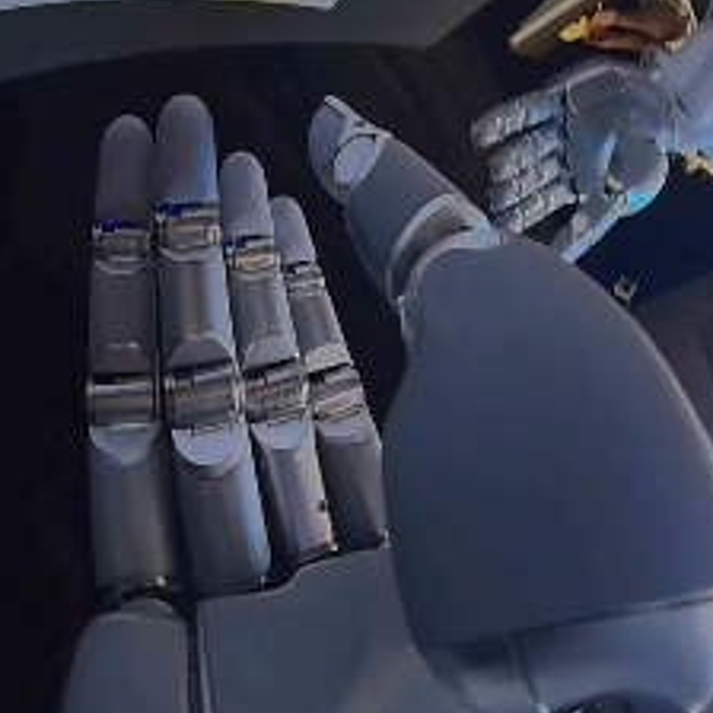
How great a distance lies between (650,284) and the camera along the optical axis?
7.820 ft

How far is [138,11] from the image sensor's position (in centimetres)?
23.1

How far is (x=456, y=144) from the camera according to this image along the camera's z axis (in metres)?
1.535

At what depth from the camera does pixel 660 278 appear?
7.692ft

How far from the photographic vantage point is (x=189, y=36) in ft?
0.982

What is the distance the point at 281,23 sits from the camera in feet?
1.229

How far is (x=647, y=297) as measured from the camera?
2.415 meters

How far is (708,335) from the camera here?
73.39 inches
